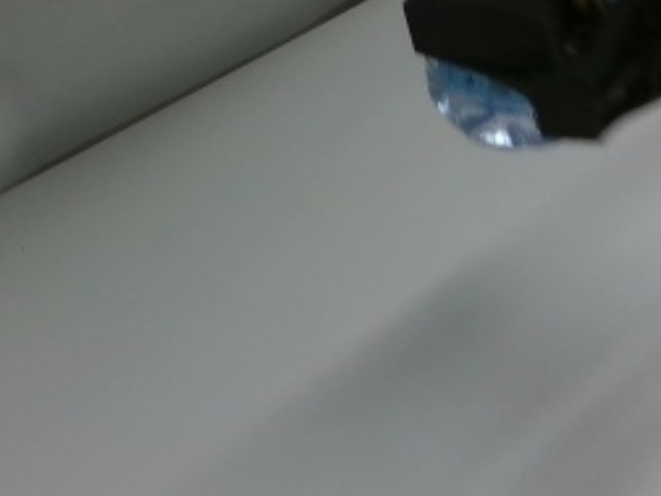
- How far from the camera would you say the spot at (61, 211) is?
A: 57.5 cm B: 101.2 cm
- A
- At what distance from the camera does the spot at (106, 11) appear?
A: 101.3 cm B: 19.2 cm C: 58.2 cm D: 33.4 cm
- C
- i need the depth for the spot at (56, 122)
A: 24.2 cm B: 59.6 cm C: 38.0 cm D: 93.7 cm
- B
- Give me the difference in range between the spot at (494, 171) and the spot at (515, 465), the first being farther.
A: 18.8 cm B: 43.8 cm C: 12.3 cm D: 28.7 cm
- C
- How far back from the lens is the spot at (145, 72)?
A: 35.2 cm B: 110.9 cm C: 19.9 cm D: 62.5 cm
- D
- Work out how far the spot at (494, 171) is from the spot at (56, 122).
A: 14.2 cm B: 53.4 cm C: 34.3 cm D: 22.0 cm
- D
